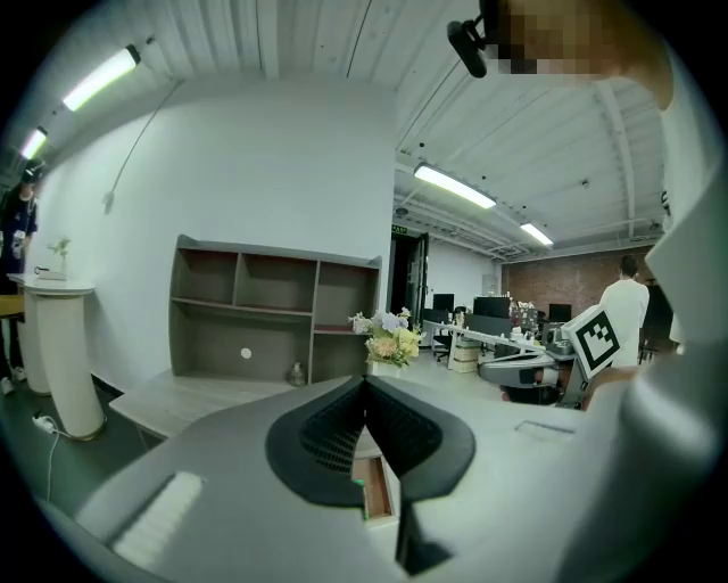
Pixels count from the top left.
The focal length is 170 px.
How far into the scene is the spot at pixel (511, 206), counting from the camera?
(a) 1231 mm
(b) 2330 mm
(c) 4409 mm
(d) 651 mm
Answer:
(b) 2330 mm
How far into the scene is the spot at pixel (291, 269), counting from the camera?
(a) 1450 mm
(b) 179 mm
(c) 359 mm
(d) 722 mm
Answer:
(d) 722 mm
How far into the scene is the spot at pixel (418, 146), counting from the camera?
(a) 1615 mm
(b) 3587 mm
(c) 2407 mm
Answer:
(a) 1615 mm
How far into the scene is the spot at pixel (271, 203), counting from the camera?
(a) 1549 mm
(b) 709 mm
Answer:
(b) 709 mm
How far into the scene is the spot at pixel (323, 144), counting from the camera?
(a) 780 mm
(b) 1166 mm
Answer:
(a) 780 mm
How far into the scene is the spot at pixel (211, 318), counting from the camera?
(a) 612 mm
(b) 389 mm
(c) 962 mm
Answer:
(a) 612 mm
